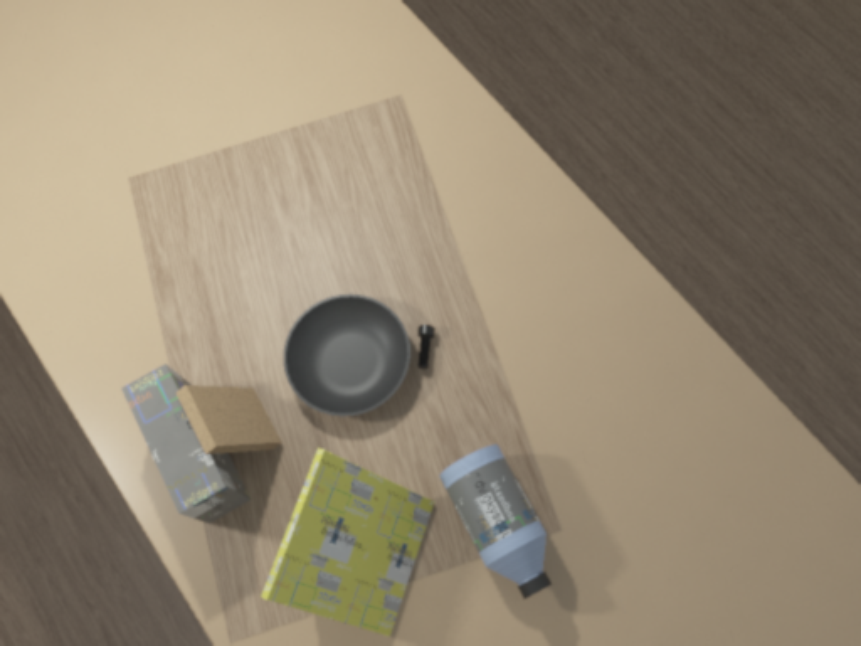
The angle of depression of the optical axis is 70 deg.
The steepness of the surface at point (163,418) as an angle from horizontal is 0 deg.
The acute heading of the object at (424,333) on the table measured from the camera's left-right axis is 85 deg.
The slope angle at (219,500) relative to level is 89 deg.
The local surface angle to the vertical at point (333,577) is 41 deg.
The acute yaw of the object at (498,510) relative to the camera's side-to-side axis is 63 deg.
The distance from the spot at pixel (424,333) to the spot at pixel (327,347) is 10.8 centimeters.
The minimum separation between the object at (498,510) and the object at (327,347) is 9.6 centimeters.
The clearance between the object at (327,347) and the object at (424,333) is 1.4 centimeters.
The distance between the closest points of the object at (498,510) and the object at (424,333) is 11.1 centimeters.
